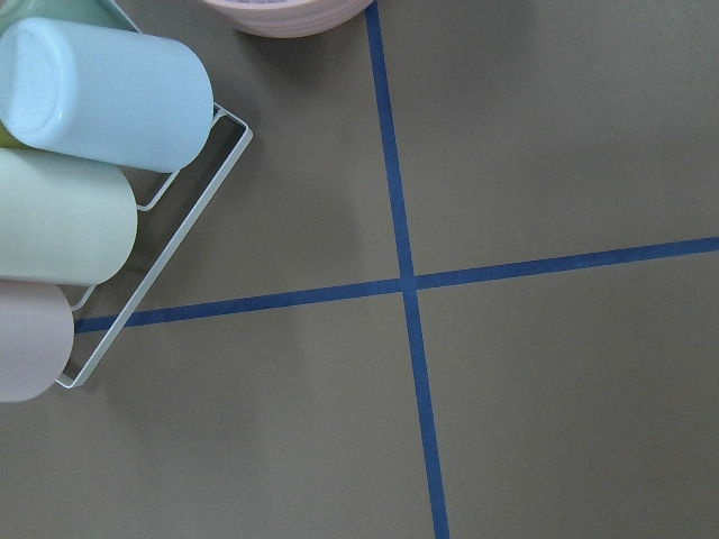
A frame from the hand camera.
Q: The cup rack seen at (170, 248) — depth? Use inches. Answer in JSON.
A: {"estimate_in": 14.8}
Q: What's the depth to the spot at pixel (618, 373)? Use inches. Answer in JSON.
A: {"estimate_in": 14.1}
